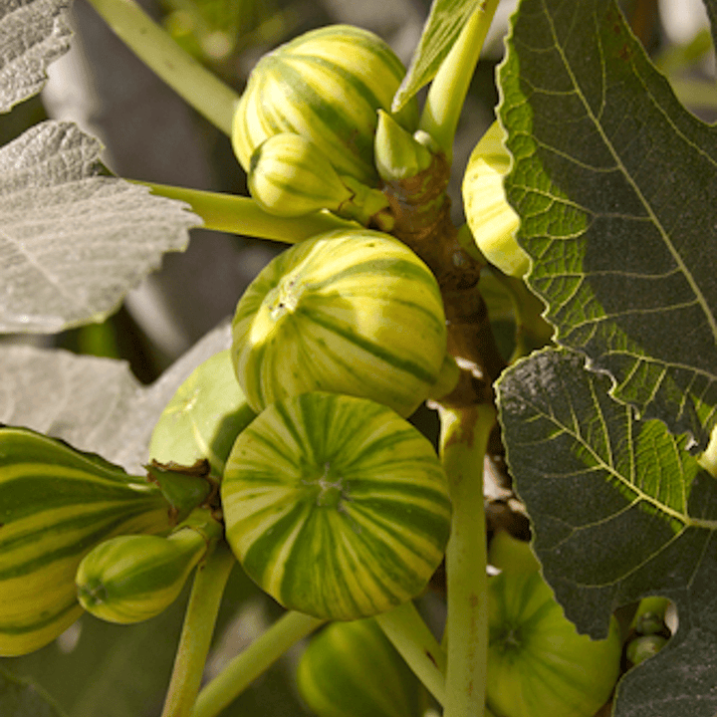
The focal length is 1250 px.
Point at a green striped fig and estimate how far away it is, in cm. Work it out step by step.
Position in the image: (335, 506)
Edge pixels: (247, 428), (426, 582)
Size in pixels = √((426 − 247)² + (582 − 428)²) = 236 px
Real size ≈ 4.2 cm
Distance = focal length × real size / size in pixels = 1250 × 4.2 / 236 = 22.2 cm
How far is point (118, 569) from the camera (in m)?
0.217
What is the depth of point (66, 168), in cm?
22.3
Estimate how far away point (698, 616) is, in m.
0.226
